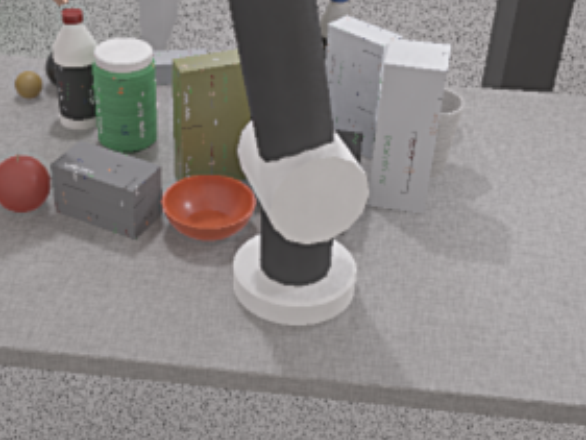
The z-distance from the camera to the box located at (407, 124) is 46.1 inches.
Straight-line distance, the bottle located at (76, 71) to the box located at (407, 124): 18.8 inches.
The distance from the point at (211, 105) to the point at (84, 211) is 8.3 inches.
From where the picture was taken, the point at (88, 320) is about 41.2 inches away.
